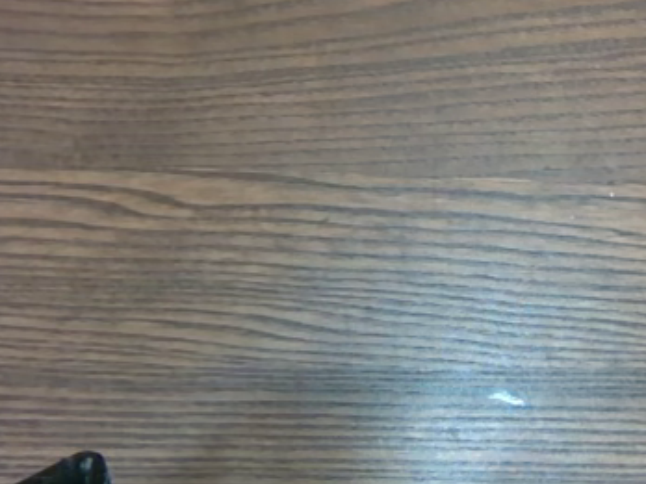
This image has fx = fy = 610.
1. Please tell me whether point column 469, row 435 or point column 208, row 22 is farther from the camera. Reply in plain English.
Point column 208, row 22, by depth.
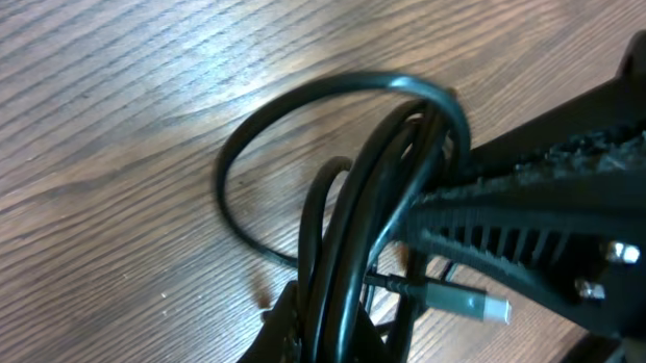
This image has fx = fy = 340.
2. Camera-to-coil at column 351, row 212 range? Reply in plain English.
Estimated at 7.7 cm.
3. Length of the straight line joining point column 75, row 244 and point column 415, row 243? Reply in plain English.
Best guess: 16.9 cm.
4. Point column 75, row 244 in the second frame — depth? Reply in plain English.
Approximately 17.4 cm.
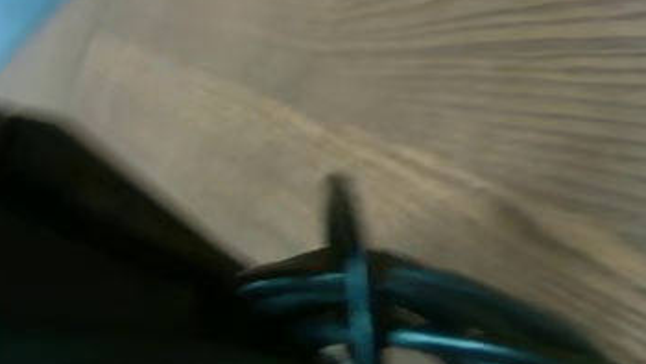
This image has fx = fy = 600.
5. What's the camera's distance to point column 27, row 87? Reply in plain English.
80.9 cm or so.
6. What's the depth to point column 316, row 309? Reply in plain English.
It's 12.3 cm away.
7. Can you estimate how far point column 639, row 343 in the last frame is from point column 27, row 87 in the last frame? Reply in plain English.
That's roughly 79.4 cm.
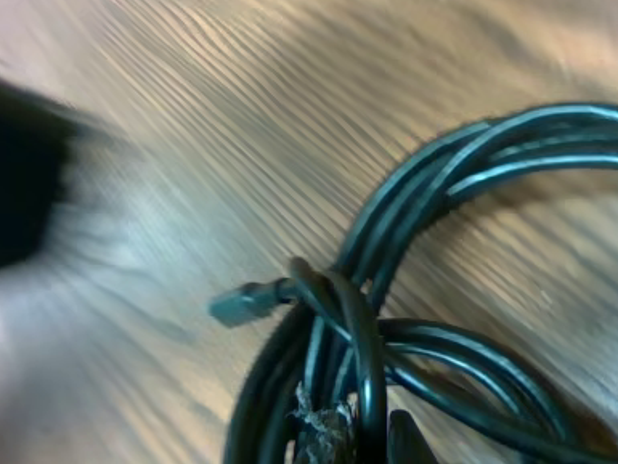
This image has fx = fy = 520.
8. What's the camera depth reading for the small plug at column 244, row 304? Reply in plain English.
19.0 cm from the camera.
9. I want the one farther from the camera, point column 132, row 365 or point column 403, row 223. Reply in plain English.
That would be point column 132, row 365.
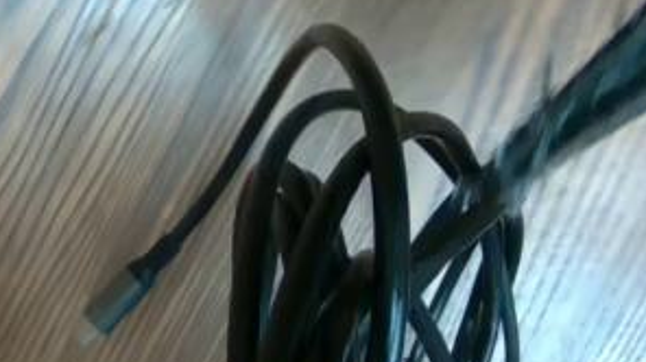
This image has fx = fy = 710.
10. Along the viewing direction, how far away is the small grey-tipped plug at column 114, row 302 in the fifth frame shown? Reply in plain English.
Somewhere near 27.1 cm.
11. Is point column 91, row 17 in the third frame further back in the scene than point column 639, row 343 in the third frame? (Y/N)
Y
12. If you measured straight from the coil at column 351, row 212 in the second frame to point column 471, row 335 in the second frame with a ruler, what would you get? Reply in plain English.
27.2 cm
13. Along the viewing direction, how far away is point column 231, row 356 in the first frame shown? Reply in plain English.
Estimated at 20.8 cm.
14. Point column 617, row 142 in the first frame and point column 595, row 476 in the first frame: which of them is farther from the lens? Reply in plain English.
Point column 617, row 142 in the first frame is more distant.
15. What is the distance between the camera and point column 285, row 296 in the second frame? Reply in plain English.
Close to 8.3 cm.
